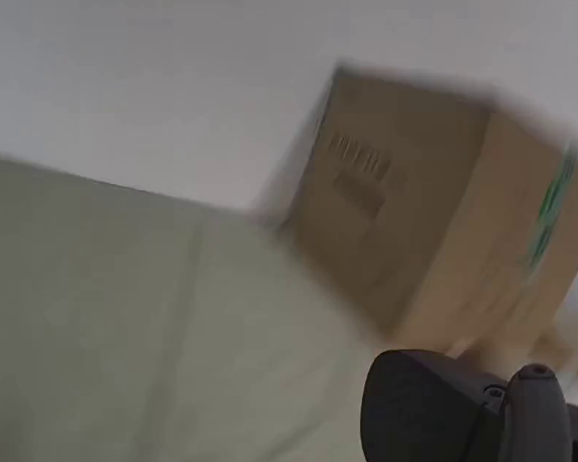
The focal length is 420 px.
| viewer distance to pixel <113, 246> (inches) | 28 |
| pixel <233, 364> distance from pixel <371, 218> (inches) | 18 |
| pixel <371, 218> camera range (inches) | 35 |
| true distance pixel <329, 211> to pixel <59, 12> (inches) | 33 |
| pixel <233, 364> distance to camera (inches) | 22 |
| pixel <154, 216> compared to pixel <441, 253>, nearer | pixel <441, 253> |
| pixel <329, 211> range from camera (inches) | 41 |
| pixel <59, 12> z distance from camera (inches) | 32 |
